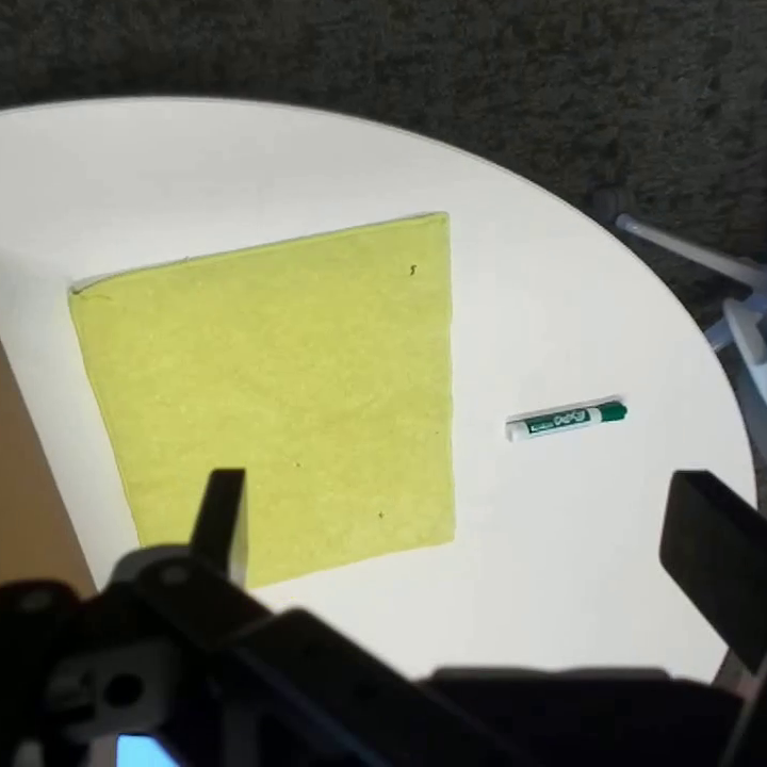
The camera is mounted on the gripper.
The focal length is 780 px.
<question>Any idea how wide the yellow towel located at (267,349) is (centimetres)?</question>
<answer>around 31.0 centimetres</answer>
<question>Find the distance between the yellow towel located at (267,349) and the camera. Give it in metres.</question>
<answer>around 0.672 metres</answer>
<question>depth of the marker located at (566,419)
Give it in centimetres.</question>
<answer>around 76.0 centimetres</answer>
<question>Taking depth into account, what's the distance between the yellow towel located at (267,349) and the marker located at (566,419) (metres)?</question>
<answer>around 0.305 metres</answer>
